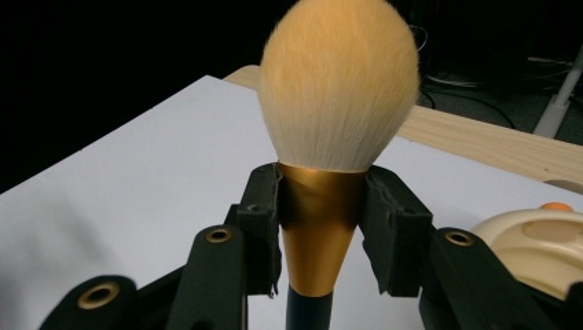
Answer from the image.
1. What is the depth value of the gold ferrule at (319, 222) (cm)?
Somewhere near 9cm.
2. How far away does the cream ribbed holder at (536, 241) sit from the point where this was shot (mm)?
The camera is 163mm from the cream ribbed holder at (536, 241).
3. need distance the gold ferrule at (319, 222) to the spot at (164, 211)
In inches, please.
Roughly 11in in a straight line.
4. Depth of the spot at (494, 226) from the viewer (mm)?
It's about 144mm away.
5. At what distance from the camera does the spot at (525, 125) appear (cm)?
Depth: 127cm.
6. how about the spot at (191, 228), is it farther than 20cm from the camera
yes
